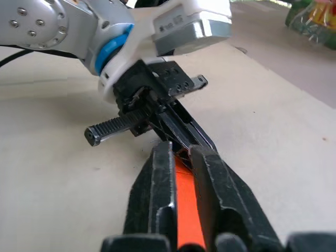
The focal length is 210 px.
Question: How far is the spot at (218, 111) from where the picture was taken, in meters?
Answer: approximately 0.234 m

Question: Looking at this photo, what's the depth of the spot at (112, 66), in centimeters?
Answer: approximately 16.1 cm

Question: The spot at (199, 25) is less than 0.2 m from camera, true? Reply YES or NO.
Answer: YES

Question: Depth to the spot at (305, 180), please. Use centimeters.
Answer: approximately 16.9 cm

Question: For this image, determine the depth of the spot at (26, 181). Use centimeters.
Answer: approximately 15.4 cm

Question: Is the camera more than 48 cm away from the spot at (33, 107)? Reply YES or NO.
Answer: NO

